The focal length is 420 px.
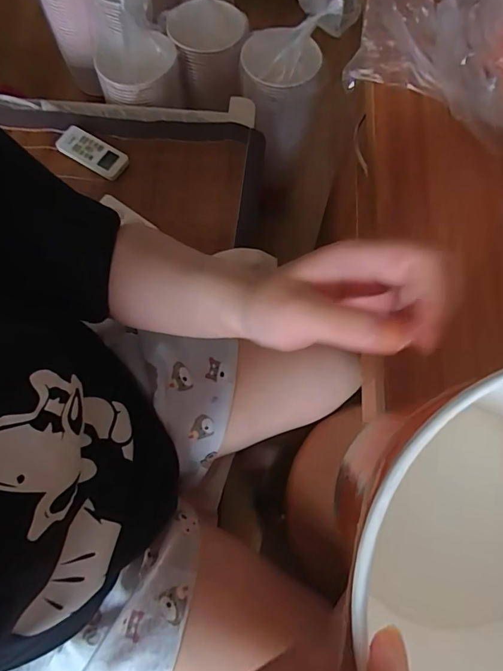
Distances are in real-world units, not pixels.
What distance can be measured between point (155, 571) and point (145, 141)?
68.5 cm

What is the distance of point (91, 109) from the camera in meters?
0.804

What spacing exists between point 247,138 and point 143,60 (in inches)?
10.50

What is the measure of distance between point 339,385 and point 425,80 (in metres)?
0.354

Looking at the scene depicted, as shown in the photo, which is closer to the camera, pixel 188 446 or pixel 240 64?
pixel 188 446

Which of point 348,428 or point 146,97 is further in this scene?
point 146,97

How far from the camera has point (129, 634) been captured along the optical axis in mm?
413

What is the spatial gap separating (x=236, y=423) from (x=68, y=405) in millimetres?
267

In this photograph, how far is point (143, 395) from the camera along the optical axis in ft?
1.585

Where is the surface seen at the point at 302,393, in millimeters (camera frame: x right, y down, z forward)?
(70, 79, 576)

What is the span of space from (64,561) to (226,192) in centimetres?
60.7

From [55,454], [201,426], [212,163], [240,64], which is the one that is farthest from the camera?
[240,64]

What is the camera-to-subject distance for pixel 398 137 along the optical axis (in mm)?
411

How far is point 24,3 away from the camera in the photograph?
1.358 metres

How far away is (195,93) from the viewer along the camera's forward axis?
83.7cm

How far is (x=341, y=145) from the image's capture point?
0.884m

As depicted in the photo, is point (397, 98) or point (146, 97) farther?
point (146, 97)

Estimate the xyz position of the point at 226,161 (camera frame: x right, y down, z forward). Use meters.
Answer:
(-0.045, -0.307, 0.747)

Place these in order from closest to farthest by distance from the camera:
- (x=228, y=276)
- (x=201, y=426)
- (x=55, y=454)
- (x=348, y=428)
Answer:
(x=228, y=276) → (x=55, y=454) → (x=201, y=426) → (x=348, y=428)

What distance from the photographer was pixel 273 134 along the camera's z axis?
0.897 meters

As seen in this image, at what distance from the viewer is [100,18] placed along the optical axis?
915mm

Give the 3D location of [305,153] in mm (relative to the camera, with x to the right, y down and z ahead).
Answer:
(116, -395, 916)

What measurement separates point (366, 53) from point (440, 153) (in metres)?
0.123
